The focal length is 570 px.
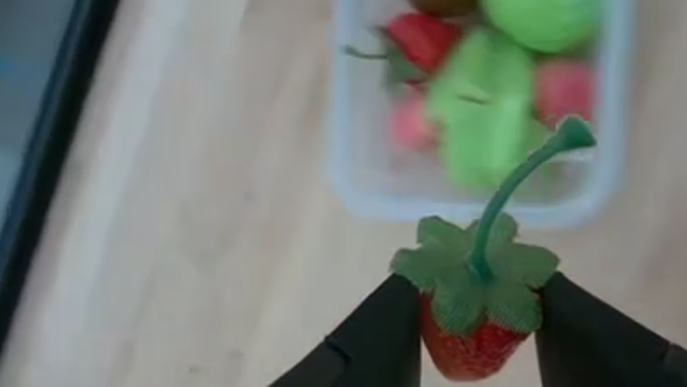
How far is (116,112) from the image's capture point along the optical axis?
41.5cm

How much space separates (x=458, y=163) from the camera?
0.226 meters

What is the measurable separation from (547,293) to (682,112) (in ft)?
0.565

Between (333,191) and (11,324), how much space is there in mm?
302

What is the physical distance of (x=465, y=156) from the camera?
222mm

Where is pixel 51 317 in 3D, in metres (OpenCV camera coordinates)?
(-0.205, 0.089, 0.439)

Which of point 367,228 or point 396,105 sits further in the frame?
point 367,228

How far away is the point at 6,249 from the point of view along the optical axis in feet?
1.463

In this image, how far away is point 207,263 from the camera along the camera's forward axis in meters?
0.359

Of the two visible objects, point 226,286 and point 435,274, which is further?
point 226,286

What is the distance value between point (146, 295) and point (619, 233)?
294 mm

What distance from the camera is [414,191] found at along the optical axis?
28.3cm

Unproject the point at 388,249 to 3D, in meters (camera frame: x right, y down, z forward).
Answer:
(0.024, 0.029, 0.291)

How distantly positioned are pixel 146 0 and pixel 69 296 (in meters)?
0.212

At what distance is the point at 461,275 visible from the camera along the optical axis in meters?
0.098

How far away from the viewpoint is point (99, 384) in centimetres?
40.6

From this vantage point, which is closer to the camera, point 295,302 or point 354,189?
point 354,189

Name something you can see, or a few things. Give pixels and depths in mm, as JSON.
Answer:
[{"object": "red toy strawberry", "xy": [472, 342], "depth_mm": 96}]
